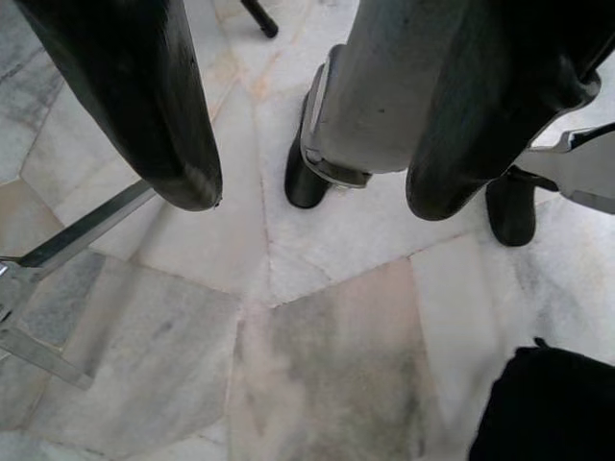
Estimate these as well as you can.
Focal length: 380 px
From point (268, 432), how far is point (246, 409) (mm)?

51

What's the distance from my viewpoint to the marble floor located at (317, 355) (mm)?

615

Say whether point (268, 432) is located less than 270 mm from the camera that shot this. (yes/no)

no

